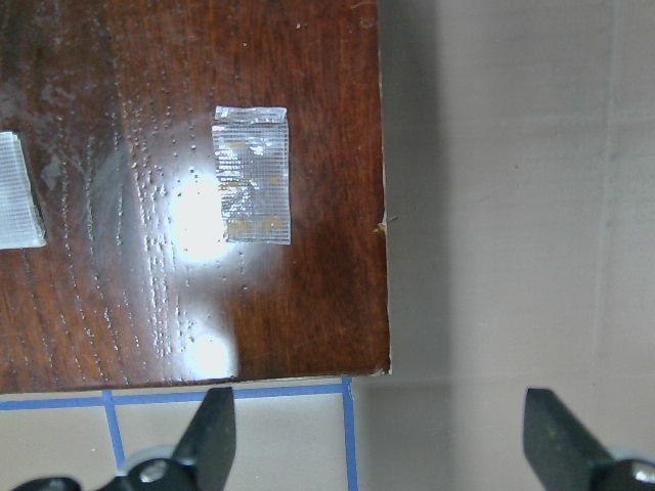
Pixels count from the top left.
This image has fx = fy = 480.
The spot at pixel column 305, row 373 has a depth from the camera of 23.7 cm.
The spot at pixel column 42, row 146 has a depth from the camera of 21.5 cm.
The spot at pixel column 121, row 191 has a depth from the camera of 21.9 cm.
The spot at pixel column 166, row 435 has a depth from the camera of 48.7 cm.
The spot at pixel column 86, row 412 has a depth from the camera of 48.0 cm.
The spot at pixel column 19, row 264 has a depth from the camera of 22.7 cm.
